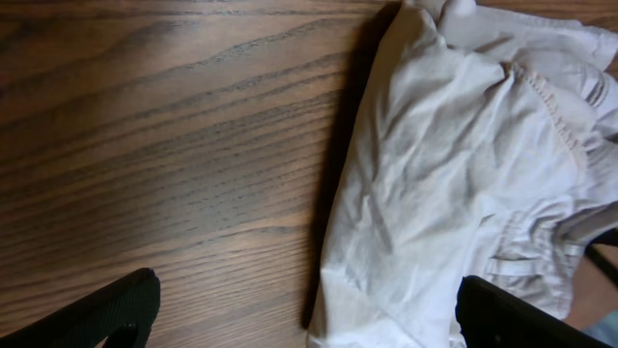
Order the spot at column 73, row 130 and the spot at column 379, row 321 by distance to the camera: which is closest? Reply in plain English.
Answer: The spot at column 73, row 130 and the spot at column 379, row 321 differ in depth, and the closer of them is the spot at column 73, row 130.
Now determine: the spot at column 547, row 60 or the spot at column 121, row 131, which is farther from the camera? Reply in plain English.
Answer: Between the spot at column 547, row 60 and the spot at column 121, row 131, the object deeper in the scene is the spot at column 547, row 60.
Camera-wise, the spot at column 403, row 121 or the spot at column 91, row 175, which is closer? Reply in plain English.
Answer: Comparing the spot at column 403, row 121 and the spot at column 91, row 175, the smaller distance from the camera belongs to the spot at column 91, row 175.
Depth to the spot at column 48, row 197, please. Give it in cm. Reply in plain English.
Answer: The camera is separated from the spot at column 48, row 197 by 15 centimetres.
